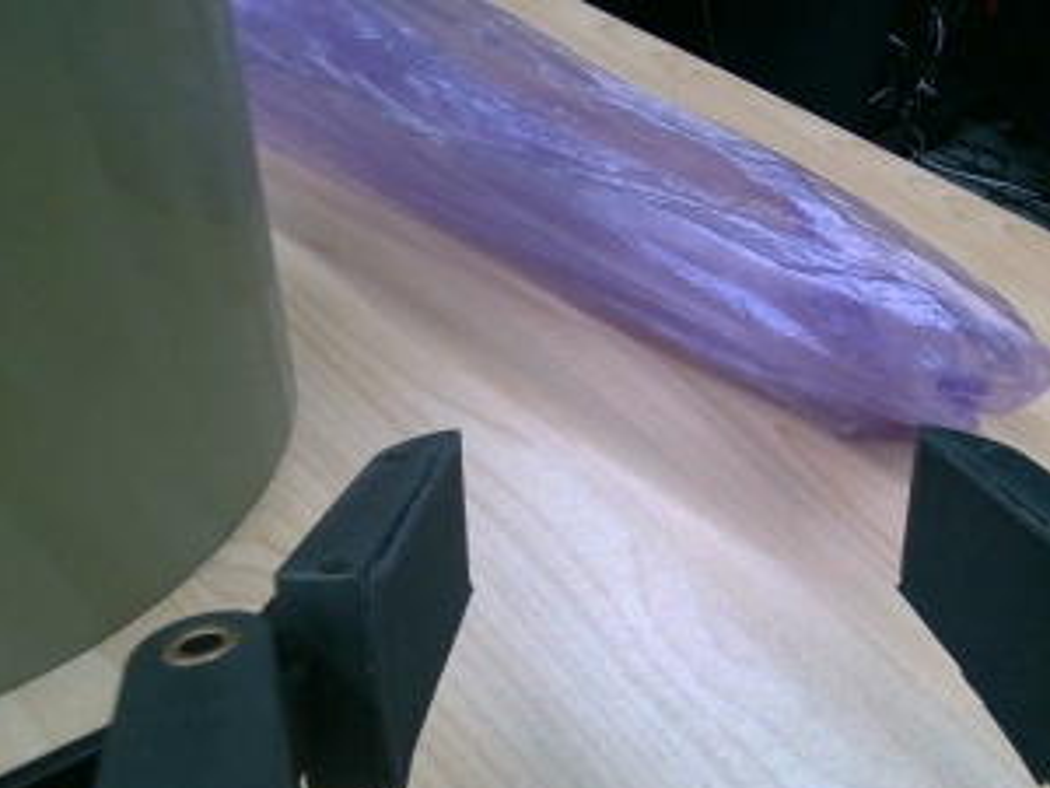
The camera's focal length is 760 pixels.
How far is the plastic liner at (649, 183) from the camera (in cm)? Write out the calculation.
Physical span: about 6.8 cm
Edge pixels: (588, 305), (685, 114)
Apparent span = sqrt((685 - 588)^2 + (305 - 114)^2) = 214 px
Depth = focal length * physical span / apparent span = 760 * 6.8 / 214 = 24.1 cm
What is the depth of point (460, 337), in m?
0.240
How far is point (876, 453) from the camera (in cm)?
22.1
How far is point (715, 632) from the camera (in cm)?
17.7
